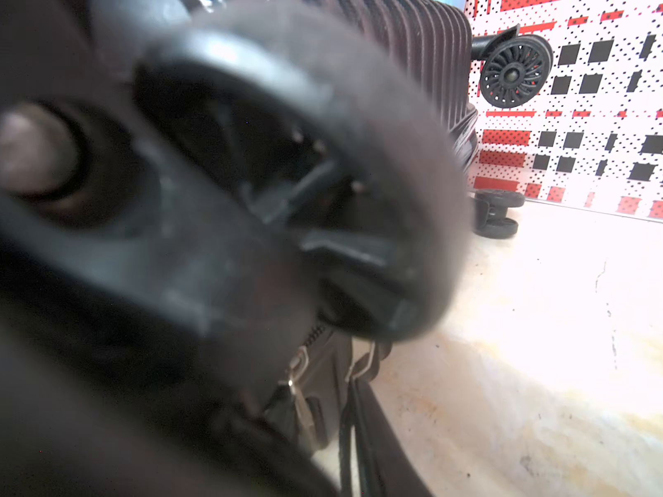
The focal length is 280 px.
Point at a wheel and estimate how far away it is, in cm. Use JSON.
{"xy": [514, 73], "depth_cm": 24.1}
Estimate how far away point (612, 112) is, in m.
0.352
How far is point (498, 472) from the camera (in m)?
0.163
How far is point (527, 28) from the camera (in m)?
0.372
